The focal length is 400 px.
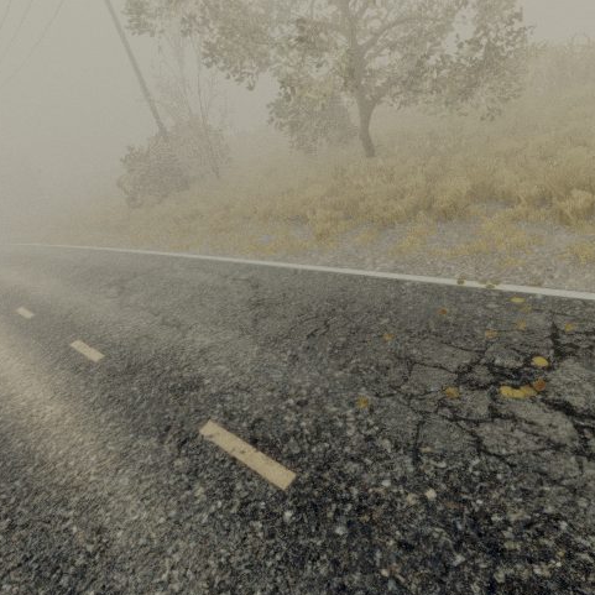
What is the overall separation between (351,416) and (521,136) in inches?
391

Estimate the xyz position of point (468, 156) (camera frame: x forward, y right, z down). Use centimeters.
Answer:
(1069, 487, -401)

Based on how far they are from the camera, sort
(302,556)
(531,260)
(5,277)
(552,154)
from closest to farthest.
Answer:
1. (302,556)
2. (531,260)
3. (552,154)
4. (5,277)

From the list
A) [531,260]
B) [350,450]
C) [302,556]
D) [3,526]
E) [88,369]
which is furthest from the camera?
[88,369]

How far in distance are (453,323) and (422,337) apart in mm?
439

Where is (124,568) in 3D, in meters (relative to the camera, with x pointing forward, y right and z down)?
(3.68, -1.47, 2.32)

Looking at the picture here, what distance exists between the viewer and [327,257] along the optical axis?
8.33 m

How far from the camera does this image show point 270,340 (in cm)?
591

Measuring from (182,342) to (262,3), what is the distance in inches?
444

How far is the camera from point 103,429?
550 cm

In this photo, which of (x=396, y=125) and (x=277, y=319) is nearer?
(x=277, y=319)

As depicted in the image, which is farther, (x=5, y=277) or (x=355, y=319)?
(x=5, y=277)

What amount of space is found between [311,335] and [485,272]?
2.83 meters

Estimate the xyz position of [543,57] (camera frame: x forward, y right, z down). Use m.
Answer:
(15.18, 10.27, -10.00)

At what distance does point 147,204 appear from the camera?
21.5 metres

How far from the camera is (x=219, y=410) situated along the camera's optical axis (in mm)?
4971

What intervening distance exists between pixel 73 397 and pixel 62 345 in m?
2.41

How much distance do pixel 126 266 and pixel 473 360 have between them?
10859mm

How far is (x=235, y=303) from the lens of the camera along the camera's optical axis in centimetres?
746

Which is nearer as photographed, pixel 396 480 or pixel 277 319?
pixel 396 480

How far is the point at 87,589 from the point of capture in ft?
12.0

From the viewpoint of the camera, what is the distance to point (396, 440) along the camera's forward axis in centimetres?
368

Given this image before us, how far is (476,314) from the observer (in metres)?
4.84
